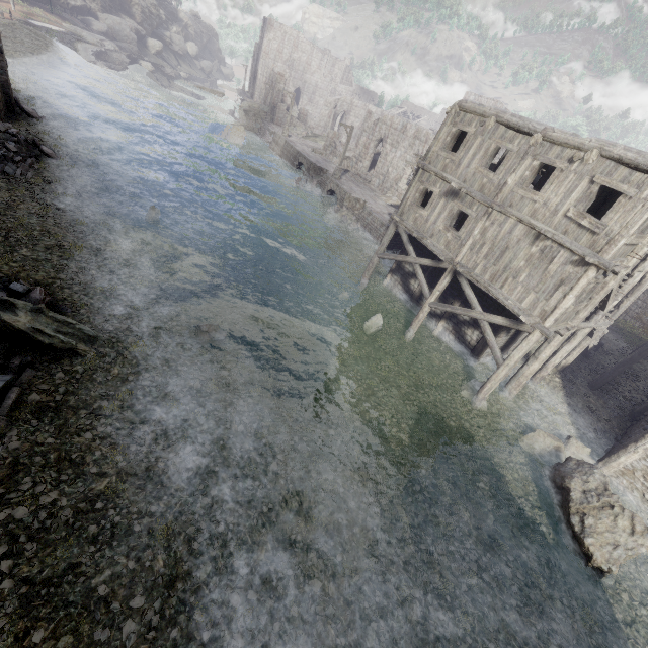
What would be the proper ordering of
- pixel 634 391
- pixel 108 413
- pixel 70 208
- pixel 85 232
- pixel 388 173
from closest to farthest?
pixel 108 413, pixel 85 232, pixel 70 208, pixel 634 391, pixel 388 173

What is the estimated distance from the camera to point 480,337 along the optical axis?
652 inches

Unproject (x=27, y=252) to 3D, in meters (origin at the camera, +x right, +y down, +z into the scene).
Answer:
(-11.05, -2.66, 12.09)

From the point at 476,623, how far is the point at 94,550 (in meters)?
8.88

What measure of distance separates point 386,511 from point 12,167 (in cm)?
2253

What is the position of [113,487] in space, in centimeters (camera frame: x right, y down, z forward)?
(-473, 368, 729)

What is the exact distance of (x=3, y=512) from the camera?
608 centimetres

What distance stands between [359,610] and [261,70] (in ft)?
253

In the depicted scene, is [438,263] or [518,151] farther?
[438,263]

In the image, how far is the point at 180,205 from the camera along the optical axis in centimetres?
2155

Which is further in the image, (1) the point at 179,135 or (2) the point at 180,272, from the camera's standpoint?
(1) the point at 179,135

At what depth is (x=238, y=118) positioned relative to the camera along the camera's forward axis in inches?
2046

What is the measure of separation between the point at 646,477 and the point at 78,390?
19295 mm

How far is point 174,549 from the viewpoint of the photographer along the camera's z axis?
22.7ft

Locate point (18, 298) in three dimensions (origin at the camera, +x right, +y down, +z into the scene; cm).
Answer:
(-933, -79, 991)

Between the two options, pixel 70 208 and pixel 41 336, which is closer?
pixel 41 336

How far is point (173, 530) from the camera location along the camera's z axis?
7176 millimetres

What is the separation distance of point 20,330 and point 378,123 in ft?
119

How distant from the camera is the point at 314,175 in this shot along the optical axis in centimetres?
3519

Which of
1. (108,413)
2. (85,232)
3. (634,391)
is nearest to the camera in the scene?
(108,413)

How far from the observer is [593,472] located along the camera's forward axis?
36.3 feet

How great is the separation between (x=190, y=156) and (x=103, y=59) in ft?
143

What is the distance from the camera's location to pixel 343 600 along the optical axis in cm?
745
